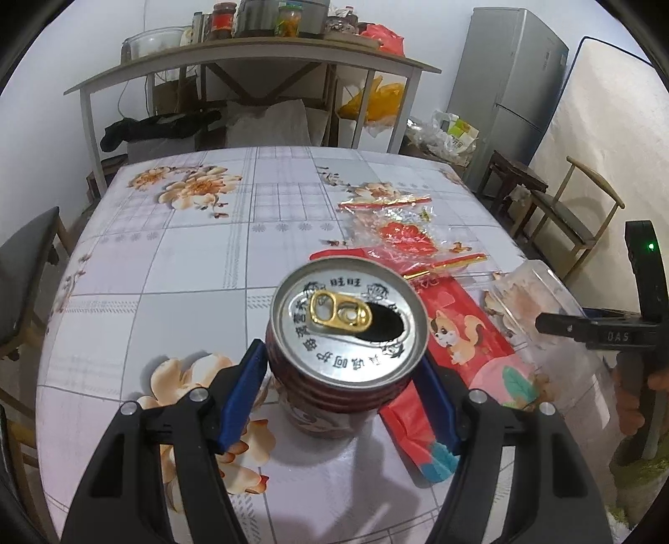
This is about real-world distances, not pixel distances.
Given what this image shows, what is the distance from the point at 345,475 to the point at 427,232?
10.99 inches

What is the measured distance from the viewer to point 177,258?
21.5 centimetres

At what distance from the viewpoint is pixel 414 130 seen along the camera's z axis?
1.398 m

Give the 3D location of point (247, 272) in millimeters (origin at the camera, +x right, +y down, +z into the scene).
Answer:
(-76, -9, 218)

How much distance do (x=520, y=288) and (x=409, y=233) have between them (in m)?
0.162

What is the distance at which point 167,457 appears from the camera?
0.104 m

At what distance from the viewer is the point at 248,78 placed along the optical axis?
1.139 metres

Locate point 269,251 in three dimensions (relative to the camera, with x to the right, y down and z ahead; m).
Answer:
(-0.063, -0.029, 0.240)

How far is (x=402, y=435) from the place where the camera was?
138 millimetres

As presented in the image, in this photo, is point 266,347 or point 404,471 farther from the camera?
point 404,471

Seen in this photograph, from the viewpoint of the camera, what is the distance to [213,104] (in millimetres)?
1179

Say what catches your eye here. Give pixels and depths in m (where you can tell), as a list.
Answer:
- table (188, 260): 0.216 m
- clear wrapper (402, 226)
- red can (335, 360): 0.085 m
- red squirrel bag (464, 335): 0.201 m

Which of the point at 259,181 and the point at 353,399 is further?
the point at 259,181

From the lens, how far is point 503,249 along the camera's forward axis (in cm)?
31.6

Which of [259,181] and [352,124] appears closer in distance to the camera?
[259,181]

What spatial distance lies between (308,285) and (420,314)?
4.6 cm

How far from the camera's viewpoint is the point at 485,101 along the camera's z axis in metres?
1.219

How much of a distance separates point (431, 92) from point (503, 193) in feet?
3.617
